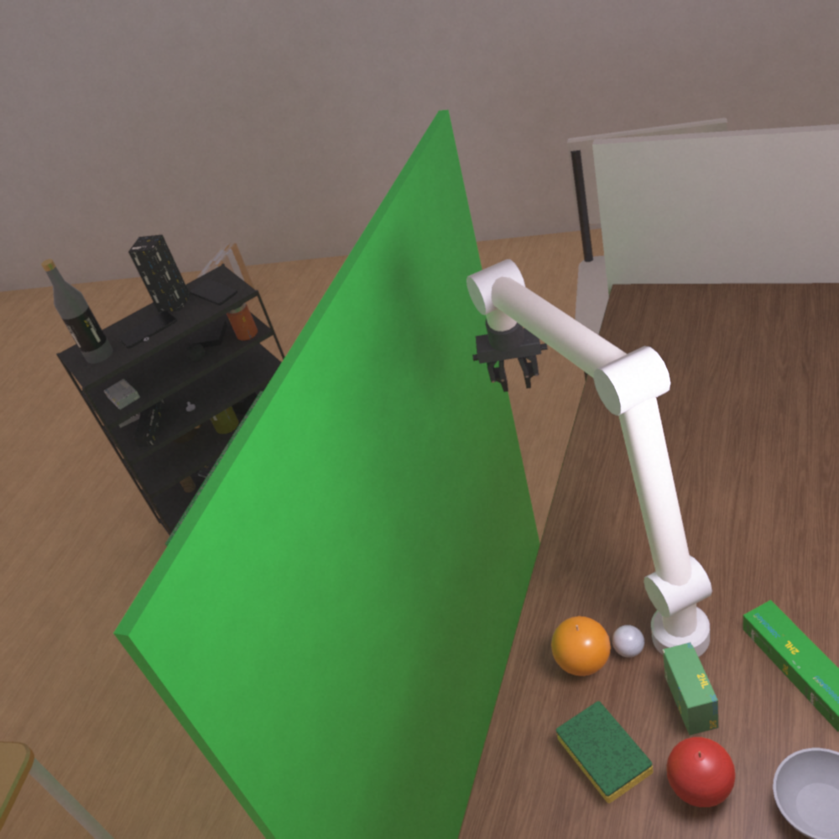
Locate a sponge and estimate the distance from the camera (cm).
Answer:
[604, 752], 117.0 cm

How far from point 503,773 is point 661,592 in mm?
310

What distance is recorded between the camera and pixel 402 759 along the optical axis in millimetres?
1742

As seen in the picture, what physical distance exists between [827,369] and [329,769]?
1.068 meters

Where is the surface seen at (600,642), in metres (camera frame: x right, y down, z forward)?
(0.241, 0.297, 1.246)

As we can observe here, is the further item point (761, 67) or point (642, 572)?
point (761, 67)

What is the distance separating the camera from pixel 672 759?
43.61 inches

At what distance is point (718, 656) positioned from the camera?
1259 mm

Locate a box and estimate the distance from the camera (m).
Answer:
(690, 689), 1.161 m

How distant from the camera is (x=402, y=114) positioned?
3.582 metres

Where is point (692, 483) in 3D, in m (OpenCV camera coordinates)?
(0.436, 0.103, 1.492)

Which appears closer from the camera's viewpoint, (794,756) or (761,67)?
(794,756)

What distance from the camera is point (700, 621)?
126.5cm

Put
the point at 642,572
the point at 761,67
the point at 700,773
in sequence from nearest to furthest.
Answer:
1. the point at 700,773
2. the point at 642,572
3. the point at 761,67

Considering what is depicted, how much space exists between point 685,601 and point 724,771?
20.8 centimetres

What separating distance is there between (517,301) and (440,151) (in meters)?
0.647

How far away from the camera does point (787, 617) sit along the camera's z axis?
123.9cm

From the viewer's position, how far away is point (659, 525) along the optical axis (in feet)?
3.747

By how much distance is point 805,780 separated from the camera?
1.107m
